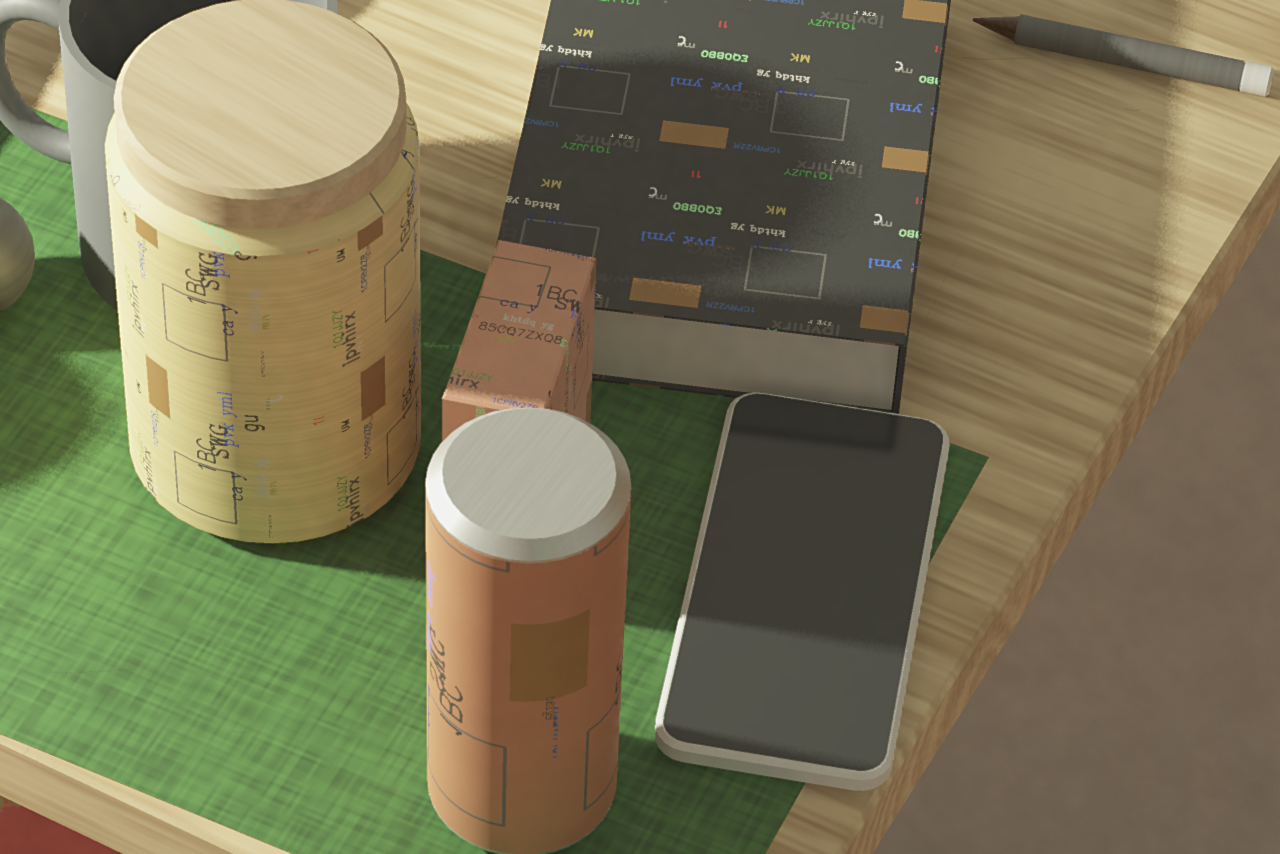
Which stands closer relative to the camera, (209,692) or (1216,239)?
(209,692)

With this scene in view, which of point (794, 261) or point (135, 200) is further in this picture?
point (794, 261)

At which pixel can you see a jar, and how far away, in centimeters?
(267, 269), 114.8 centimeters

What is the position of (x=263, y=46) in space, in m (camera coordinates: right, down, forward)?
(-0.105, -0.106, 1.171)

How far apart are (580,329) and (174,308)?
11.8cm

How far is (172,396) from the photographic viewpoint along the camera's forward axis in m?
1.198

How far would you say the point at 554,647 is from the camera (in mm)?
1096

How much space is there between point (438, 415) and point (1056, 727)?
3.024 ft

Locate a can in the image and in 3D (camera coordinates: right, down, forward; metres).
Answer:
(525, 628), at (-0.030, 0.052, 1.088)

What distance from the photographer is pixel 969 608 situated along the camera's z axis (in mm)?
1233

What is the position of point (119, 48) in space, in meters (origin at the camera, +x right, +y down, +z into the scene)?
(-0.161, -0.117, 1.298)

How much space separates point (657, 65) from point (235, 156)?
23.2 cm

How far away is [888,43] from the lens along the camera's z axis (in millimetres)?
1349

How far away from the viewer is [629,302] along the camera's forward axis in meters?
1.267

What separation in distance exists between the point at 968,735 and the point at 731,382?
3.041ft

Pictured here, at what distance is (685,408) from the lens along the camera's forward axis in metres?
1.282

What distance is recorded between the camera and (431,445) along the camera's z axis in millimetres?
1269

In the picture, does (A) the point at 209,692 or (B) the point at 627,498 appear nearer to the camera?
(B) the point at 627,498

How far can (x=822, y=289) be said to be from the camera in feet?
4.177
